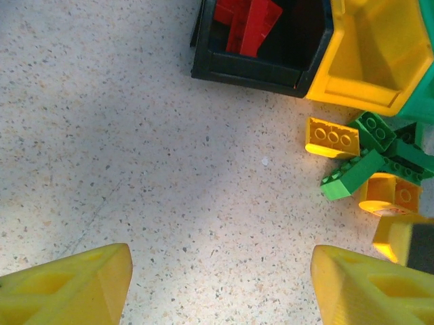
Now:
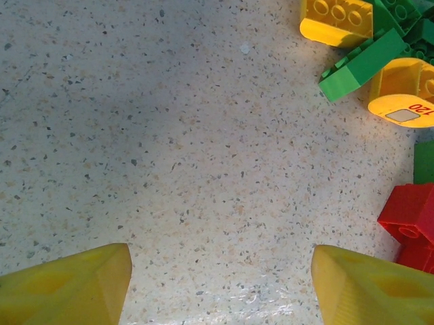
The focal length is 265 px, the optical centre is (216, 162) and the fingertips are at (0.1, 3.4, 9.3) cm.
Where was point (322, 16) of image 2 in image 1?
[321, 140]
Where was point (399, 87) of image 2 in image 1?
[381, 194]
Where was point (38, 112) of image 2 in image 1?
[123, 212]
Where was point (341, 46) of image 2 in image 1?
[336, 158]
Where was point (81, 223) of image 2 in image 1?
[146, 296]
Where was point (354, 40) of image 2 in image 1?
[345, 156]
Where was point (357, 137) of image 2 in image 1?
[351, 228]
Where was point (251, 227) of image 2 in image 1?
[269, 302]
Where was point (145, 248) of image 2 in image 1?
[190, 317]
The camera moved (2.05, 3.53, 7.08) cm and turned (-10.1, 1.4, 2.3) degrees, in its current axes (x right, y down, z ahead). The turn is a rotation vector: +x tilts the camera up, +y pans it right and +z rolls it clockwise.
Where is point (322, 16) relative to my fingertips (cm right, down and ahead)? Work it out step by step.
Match in image 1: (321, 140)
Lens distortion: small
Corrected for the turn = (321, 140) rotated by (10.1, -1.4, -2.3) degrees = (315, 88)
Shift in y = 88 - 16 = 72 px
Pixels from centre = 88 - 162 = -74 px
Depth = (focal length * move down - pixels from centre * move ahead) / shift = (265 * 3.53 - (-74) * 7.08) / 72 = (935.45 - (-523.92)) / 72 = 1459.37 / 72 = 20.3 cm
Right of the camera = (x - centre x) * depth / focal length = (322 - 216) * 20.3 / 265 = 8.1 cm
Down from the camera = (y - centre y) * depth / focal length = (16 - 162) * 20.3 / 265 = -11.2 cm
Offset = (right, down, depth) - fingertips = (8.1, -11.2, 20.3) - (0.1, 3.4, 9.3) = (8.0, -14.6, 11.0) cm
Between the fingers? no
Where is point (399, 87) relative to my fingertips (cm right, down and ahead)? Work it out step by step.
Match in image 1: (381, 194)
Lens distortion: small
Corrected for the turn = (381, 194) rotated by (10.1, -1.4, -2.3) degrees = (372, 141)
Shift in y = 141 - 87 = 54 px
Pixels from centre = 141 - 162 = -21 px
Depth = (focal length * move down - pixels from centre * move ahead) / shift = (265 * 3.53 - (-21) * 7.08) / 54 = (935.45 - (-148.68)) / 54 = 1084.13 / 54 = 20.1 cm
Right of the camera: about 14.1 cm
Down from the camera: about -5.7 cm
Offset = (right, down, depth) - fingertips = (14.1, -5.7, 20.1) - (0.1, 3.4, 9.3) = (14.0, -9.1, 10.8) cm
Between the fingers? no
